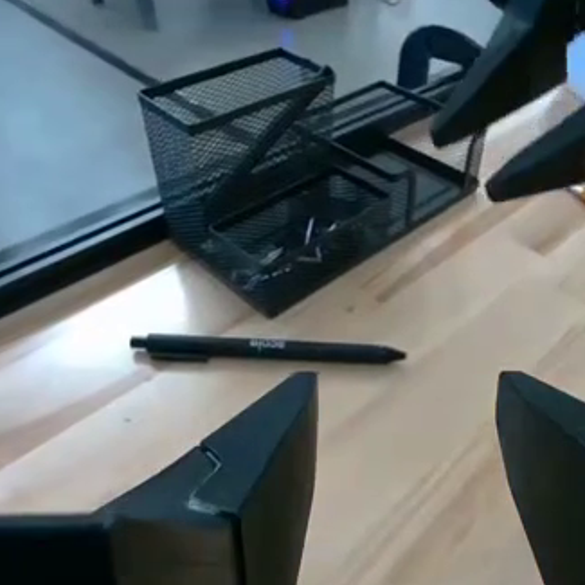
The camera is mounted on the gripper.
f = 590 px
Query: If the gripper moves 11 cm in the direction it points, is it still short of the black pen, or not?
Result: yes
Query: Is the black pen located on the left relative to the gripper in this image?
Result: yes
